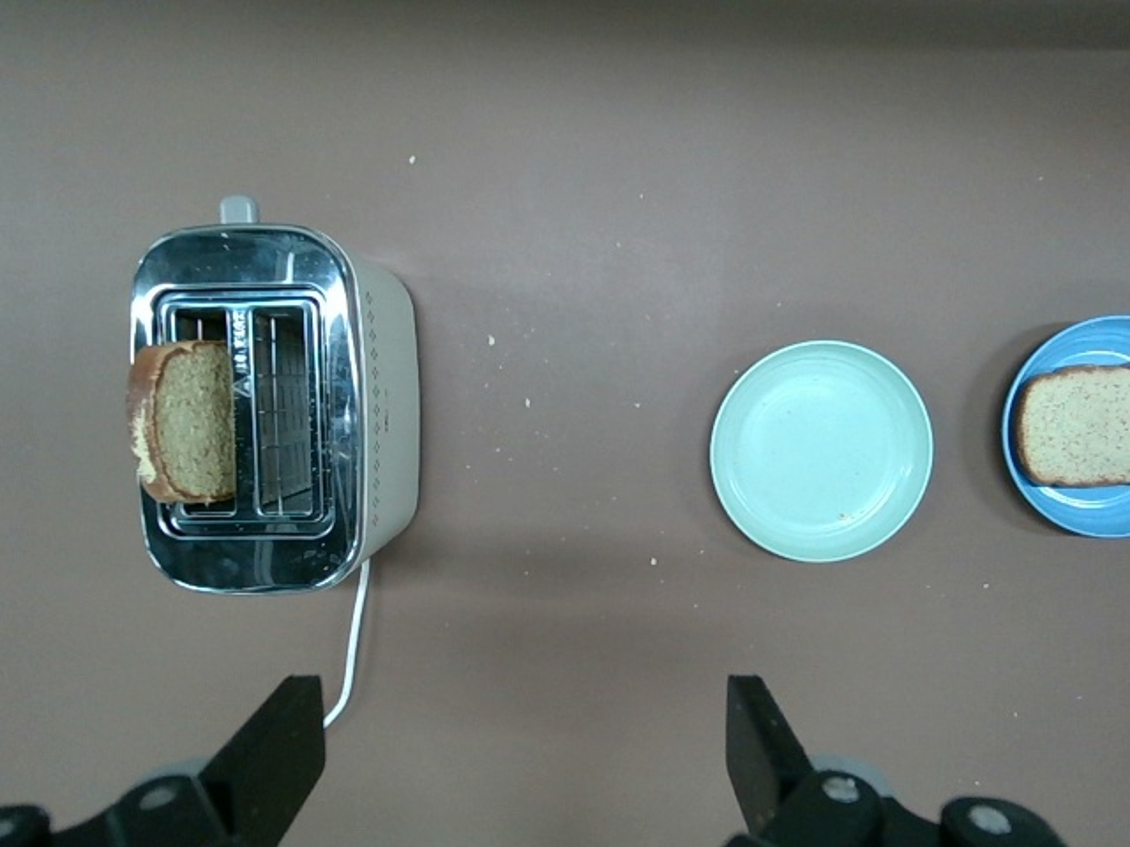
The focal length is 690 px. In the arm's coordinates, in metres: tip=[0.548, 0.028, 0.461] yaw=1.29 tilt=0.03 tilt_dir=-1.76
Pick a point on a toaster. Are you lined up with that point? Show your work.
Toaster: pixel (315, 325)
Going straight down, the gripper lands at: (575, 452)
Error right in the image ≈ -0.164 m
Error up in the image ≈ 0.108 m
Image right, in the arm's axes = (cos(yaw), sin(yaw)) = (cos(1.29), sin(1.29)) = (0.277, 0.961)
Image up, in the arm's axes = (-sin(yaw), cos(yaw)) = (-0.961, 0.277)
Move = error right × image right + error up × image up = -0.164 × (0.277, 0.961) + 0.108 × (-0.961, 0.277) = (-0.149, -0.128) m
Goal = tip + move = (0.548, 0.028) + (-0.149, -0.128) = (0.399, -0.100) m
Distance to move = √((-0.149)² + (-0.128)²) = 0.196 m
Lined up (within 0.02 m)? 0.196 ≥ 0.02, so no
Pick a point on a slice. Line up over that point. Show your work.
Slice: pixel (179, 404)
Going straight down, the gripper lands at: (575, 452)
Error right in the image ≈ -0.241 m
Error up in the image ≈ 0.059 m
Image right, in the arm's axes = (cos(yaw), sin(yaw)) = (cos(1.29), sin(1.29)) = (0.277, 0.961)
Image up, in the arm's axes = (-sin(yaw), cos(yaw)) = (-0.961, 0.277)
Move = error right × image right + error up × image up = -0.241 × (0.277, 0.961) + 0.059 × (-0.961, 0.277) = (-0.123, -0.215) m
Goal = tip + move = (0.548, 0.028) + (-0.123, -0.215) = (0.425, -0.187) m
Distance to move = √((-0.123)² + (-0.215)²) = 0.248 m
Lined up before moving (within 0.02 m)? 0.248 ≥ 0.02, so no
